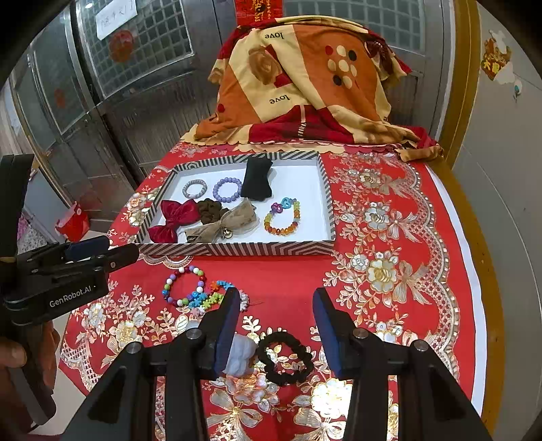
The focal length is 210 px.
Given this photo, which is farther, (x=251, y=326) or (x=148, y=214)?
(x=148, y=214)

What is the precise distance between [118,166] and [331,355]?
1429mm

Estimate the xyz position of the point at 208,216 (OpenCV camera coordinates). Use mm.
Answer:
(-110, -41, 340)

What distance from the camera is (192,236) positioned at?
296mm

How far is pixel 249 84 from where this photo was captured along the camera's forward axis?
48.5 cm

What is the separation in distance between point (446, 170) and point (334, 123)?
33.1cm

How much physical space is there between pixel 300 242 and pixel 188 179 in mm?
324

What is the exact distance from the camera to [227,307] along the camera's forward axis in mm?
100

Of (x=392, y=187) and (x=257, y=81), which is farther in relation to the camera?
(x=257, y=81)

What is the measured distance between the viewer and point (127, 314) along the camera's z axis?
0.267 metres

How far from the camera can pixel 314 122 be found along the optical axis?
501mm

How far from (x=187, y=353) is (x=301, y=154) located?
41.1 centimetres

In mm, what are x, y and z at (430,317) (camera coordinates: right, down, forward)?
(218, 105, 214)

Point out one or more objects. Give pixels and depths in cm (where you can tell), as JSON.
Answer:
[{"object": "pastel flower-bead bracelet", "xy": [217, 297]}, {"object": "red floral tablecloth", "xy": [390, 237], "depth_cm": 29.9}, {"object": "black scrunchie", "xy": [285, 358], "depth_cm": 21.9}]

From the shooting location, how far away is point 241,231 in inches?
12.95

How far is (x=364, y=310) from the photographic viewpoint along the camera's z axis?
24.0 centimetres

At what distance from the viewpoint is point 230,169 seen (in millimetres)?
439

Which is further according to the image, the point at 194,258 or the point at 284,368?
the point at 194,258
